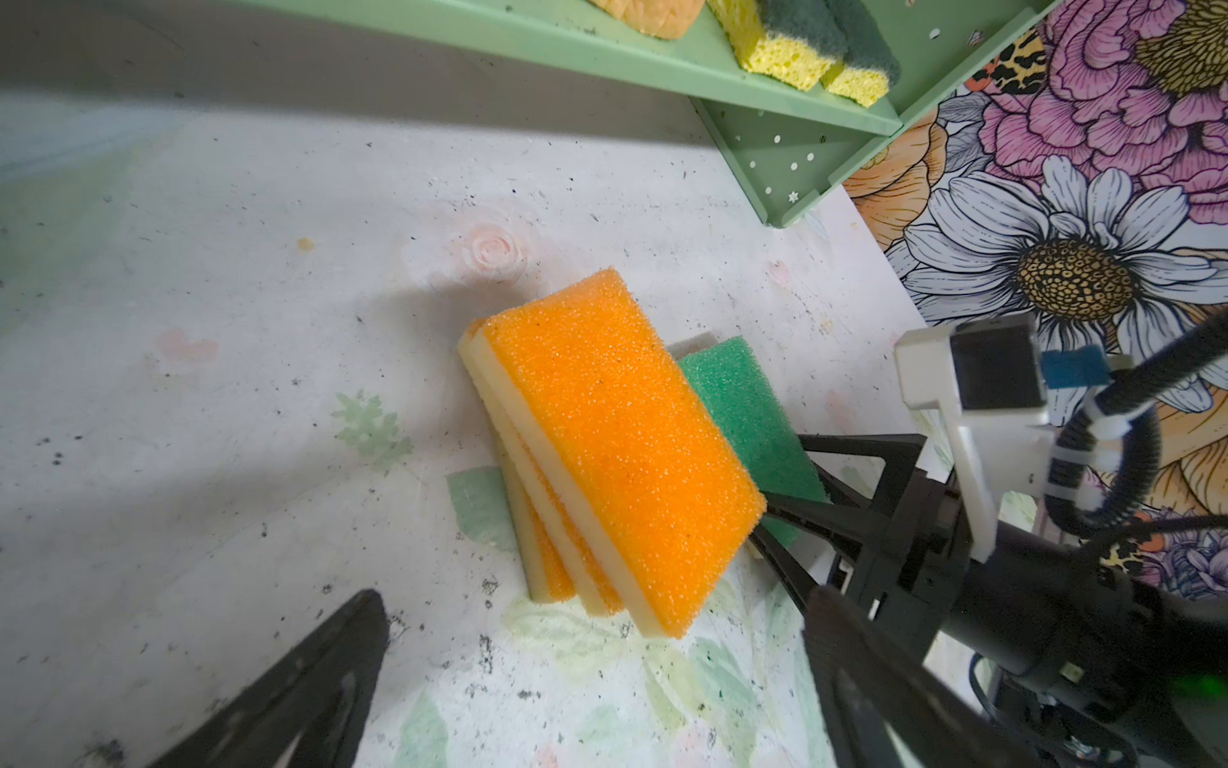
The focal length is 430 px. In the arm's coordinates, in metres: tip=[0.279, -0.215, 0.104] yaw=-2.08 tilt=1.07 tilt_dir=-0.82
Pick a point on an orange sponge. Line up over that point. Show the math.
Orange sponge: at (552, 587)
Going straight down, the gripper lands at: (472, 628)
Offset right in the image ~ 0.025 m
Offset up in the image ~ 0.013 m
Image right, in the arm's axes = (cos(yaw), sin(yaw)) = (cos(-2.08), sin(-2.08)) = (-0.487, -0.873)
Image up, in the arm's axes = (-sin(yaw), cos(yaw)) = (0.873, -0.487)
Move = offset right * image right + offset up * image up = 0.025 * (-0.487, -0.873) + 0.013 * (0.873, -0.487) = (-0.001, -0.028) m
Target = tip + move = (0.279, -0.215) + (-0.001, -0.028) = (0.278, -0.243) m
Distance to move = sqrt((-0.001)**2 + (-0.028)**2) = 0.028 m
Lined up before the move (within 0.02 m)? 0.028 >= 0.02, so no
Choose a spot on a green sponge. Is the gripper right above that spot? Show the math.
Green sponge: at (723, 372)
Going straight down, the gripper lands at: (472, 628)
Offset right in the image ~ 0.132 m
Offset up in the image ~ 0.131 m
Image right, in the arm's axes = (cos(yaw), sin(yaw)) = (cos(-2.08), sin(-2.08)) = (-0.487, -0.873)
Image up, in the arm's axes = (-sin(yaw), cos(yaw)) = (0.873, -0.487)
Move = offset right * image right + offset up * image up = 0.132 * (-0.487, -0.873) + 0.131 * (0.873, -0.487) = (0.050, -0.179) m
Target = tip + move = (0.279, -0.215) + (0.050, -0.179) = (0.329, -0.394) m
Distance to move = sqrt(0.050**2 + (-0.179)**2) = 0.186 m
Lined up (within 0.02 m)? 0.186 >= 0.02, so no
